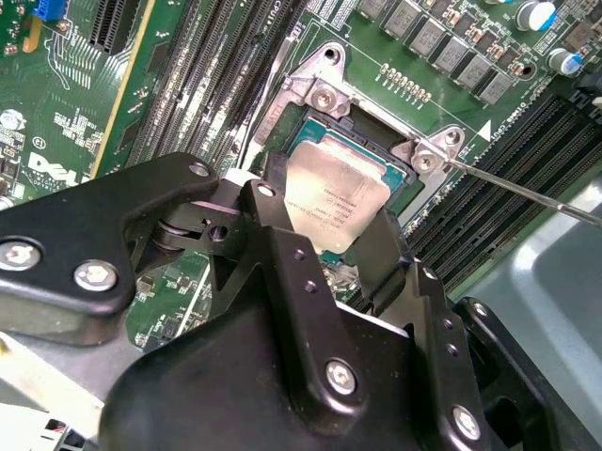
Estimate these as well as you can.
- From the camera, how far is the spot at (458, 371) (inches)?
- The camera is 3 in from the spot at (458, 371).
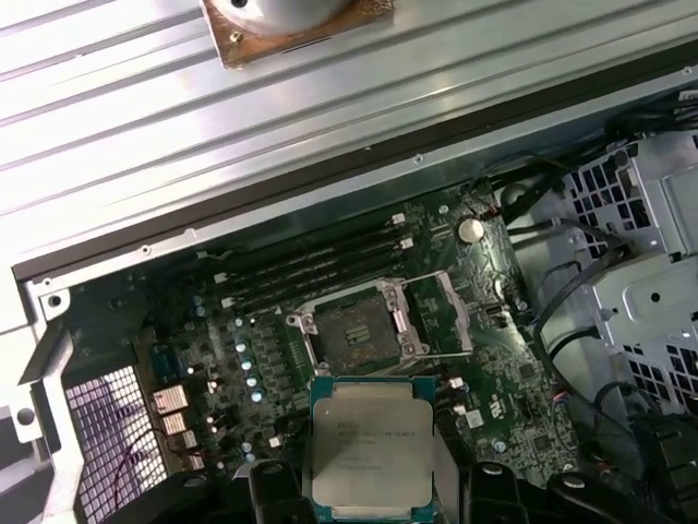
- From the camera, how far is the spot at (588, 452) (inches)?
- The camera is 14 in from the spot at (588, 452).
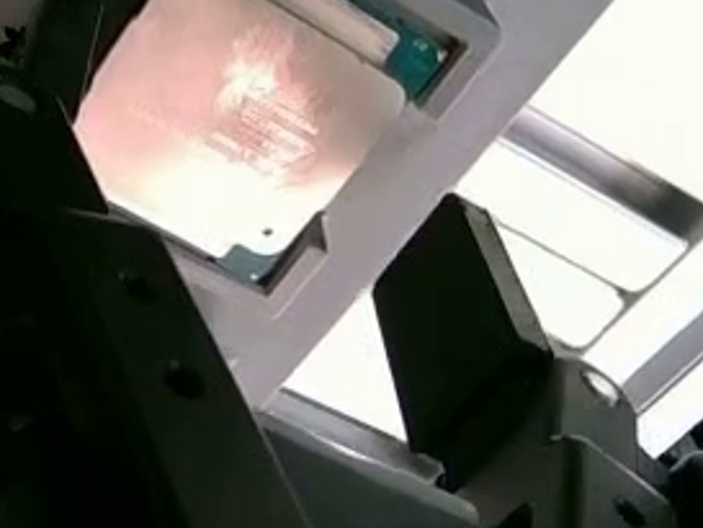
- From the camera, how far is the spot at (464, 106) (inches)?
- The camera is 7 in from the spot at (464, 106).
